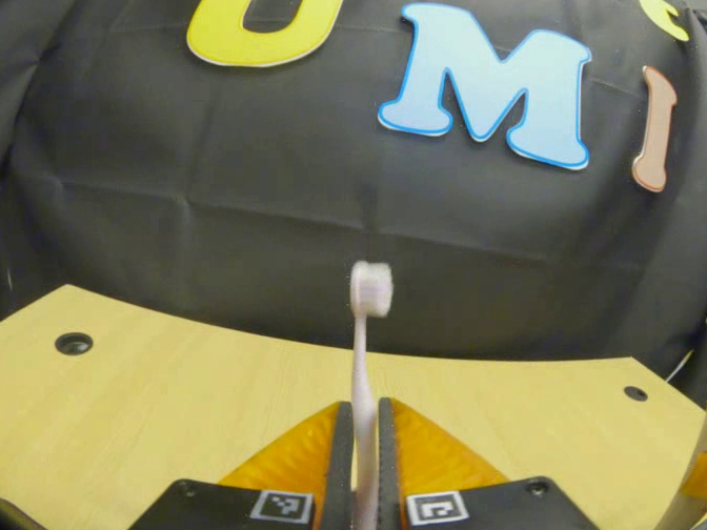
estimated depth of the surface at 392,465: 85 mm
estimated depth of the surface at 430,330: 622 mm
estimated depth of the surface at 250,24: 477 mm
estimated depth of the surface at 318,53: 492 mm
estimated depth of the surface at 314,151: 539 mm
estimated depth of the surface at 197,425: 279 mm
